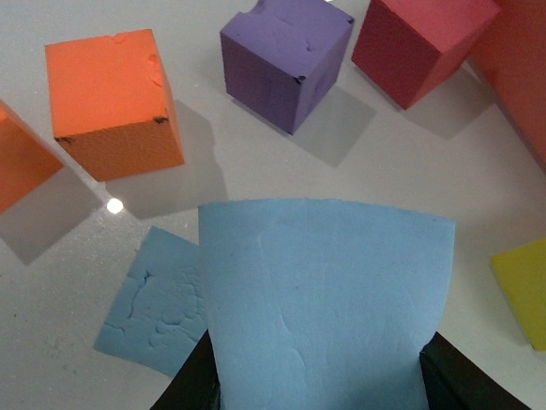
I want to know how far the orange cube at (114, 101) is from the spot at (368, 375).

~18.5 cm

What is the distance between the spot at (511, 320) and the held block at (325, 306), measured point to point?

~21.9 cm

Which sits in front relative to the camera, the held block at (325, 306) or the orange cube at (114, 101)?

the held block

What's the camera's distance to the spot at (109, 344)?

~15.8 cm

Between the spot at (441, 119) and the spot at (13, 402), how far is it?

~33.3 cm

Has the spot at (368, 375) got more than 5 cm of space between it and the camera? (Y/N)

Y

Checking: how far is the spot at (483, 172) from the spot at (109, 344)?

~26.3 cm

